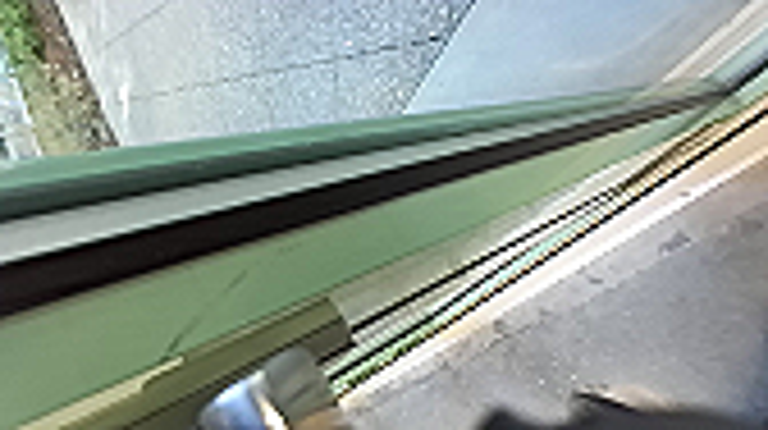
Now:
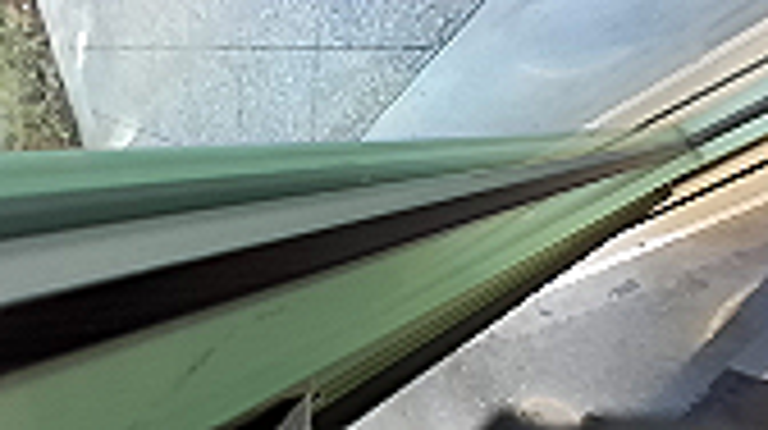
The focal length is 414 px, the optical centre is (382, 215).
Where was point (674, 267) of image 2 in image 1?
[723, 213]
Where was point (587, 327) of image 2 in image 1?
[641, 289]
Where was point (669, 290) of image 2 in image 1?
[722, 237]
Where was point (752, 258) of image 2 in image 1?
out of view
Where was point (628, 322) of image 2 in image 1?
[684, 277]
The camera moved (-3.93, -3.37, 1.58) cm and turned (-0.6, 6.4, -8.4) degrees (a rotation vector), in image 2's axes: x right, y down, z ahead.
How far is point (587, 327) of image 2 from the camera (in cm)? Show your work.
Same point in image 1: (641, 289)
Lens distortion: small
With the camera's turn undone = (641, 289) rotated by (0.6, -6.4, 8.4) degrees = (568, 312)
Disparity in x = 568 − 587 = -19 px
Pixels from centre = 568 − 382 = 186 px
Depth = (focal length × move right − pixels from centre × move ahead) ÷ disparity = (414 × (-3.93) − 186 × 1.58) ÷ (-19) = (-1627.02 − 293.88) ÷ (-19) = -1920.9 ÷ (-19) = 101.1 cm
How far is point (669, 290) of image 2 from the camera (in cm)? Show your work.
Same point in image 1: (722, 237)
Lens distortion: small
With the camera's turn undone = (722, 237) rotated by (0.6, -6.4, 8.4) degrees = (645, 273)
Disparity in x = 645 − 669 = -24 px
Pixels from centre = 645 − 382 = 263 px
Depth = (focal length × move right − pixels from centre × move ahead) ÷ disparity = (414 × (-3.93) − 263 × 1.58) ÷ (-24) = (-1627.02 − 415.54) ÷ (-24) = -2042.56 ÷ (-24) = 85.1 cm
